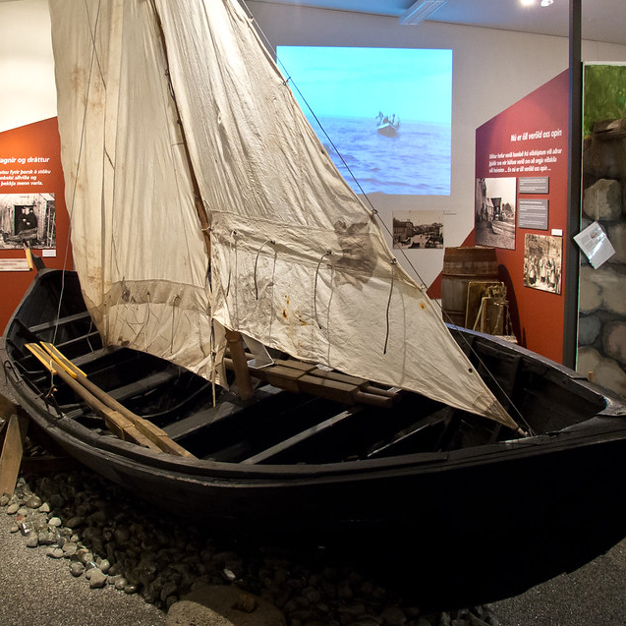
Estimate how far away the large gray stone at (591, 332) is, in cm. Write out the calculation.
Opposite edges: (589, 315), (589, 345)
Physical size ≈ 22.3 cm
Apparent size = 345 - 315 = 30 px
Focal length ≈ 630 px
Distance = focal length · physical size / apparent size = 630 · 22.3 / 30 = 468.3 cm
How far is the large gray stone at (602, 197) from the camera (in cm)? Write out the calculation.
Opposite edges: (602, 178), (602, 221)
Physical size ≈ 31.0 cm
Apparent size = 221 - 178 = 43 px
Distance = focal length · physical size / apparent size = 630 · 31.0 / 43 = 454.2 cm
